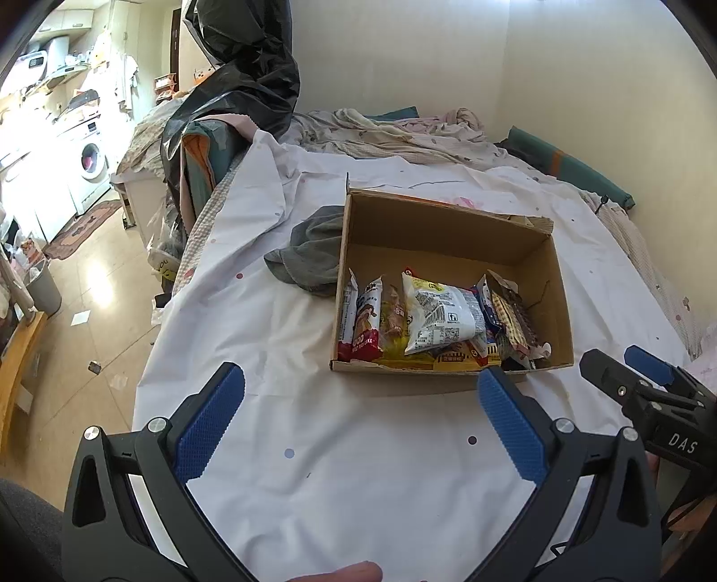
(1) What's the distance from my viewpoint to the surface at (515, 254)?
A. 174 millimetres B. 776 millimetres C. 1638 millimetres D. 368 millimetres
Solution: D.
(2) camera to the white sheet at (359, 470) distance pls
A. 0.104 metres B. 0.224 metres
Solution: B.
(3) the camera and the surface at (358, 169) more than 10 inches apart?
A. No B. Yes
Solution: B.
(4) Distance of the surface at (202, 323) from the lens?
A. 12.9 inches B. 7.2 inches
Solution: A.
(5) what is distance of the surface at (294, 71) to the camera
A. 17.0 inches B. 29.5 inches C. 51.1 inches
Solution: B.
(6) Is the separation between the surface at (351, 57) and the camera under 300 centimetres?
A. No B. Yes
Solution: B.
